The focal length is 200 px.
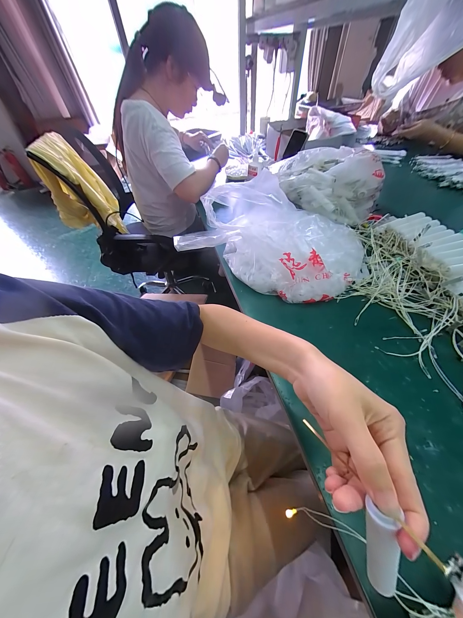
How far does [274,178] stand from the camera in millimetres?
444

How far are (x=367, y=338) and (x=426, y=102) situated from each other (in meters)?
1.176

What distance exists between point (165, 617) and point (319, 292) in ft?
1.419

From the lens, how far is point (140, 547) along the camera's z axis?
16.1 cm

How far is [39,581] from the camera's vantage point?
4.04 inches

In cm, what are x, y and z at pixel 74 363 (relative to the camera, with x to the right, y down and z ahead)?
(-13.1, 4.6, 17.1)

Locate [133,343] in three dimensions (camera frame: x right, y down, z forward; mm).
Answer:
(-111, 39, 231)

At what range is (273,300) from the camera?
43.5 cm

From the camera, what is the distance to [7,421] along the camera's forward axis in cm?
11.6

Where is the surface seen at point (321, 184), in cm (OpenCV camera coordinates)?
(23.5, -32.4, 53.3)

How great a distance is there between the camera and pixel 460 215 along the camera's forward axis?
24.26 inches

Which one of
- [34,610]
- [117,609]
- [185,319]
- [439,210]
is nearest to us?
[34,610]

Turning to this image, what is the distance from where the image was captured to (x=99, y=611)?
11.9 cm

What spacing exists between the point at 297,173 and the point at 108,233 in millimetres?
783

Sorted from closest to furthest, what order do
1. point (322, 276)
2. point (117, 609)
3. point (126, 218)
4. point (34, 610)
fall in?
point (34, 610) → point (117, 609) → point (322, 276) → point (126, 218)

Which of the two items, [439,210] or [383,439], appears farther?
[439,210]

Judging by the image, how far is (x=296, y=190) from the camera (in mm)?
592

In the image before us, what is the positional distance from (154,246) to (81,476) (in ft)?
3.648

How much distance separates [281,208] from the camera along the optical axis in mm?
450

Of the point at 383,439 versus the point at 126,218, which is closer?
the point at 383,439

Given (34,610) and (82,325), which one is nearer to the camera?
(34,610)

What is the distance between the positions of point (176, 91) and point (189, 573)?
1063mm

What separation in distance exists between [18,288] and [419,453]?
450 millimetres
